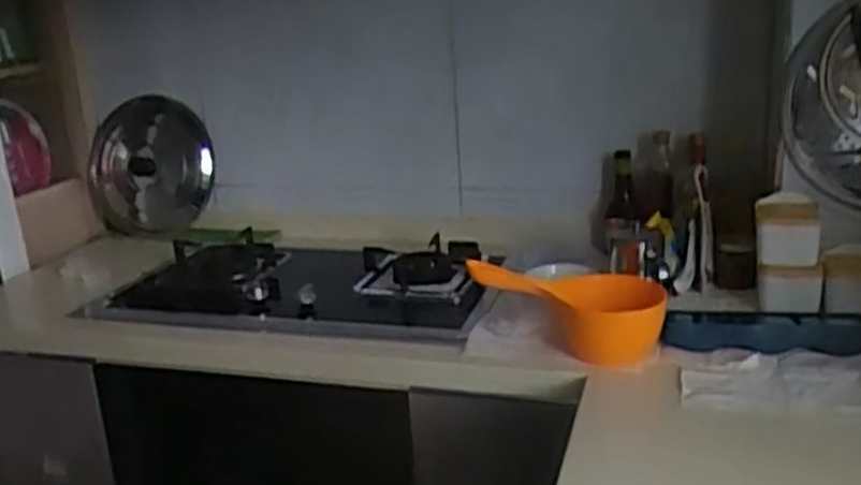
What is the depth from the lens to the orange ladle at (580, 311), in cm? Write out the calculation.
Edges: (471, 277), (667, 296)
Real size across the view: about 29.5 cm
Size in pixels = sqrt((667 - 471)^2 + (296 - 277)^2) = 197 px
Focal length: about 850 px
Depth = focal length * real size / size in pixels = 850 * 29.5 / 197 = 127.3 cm
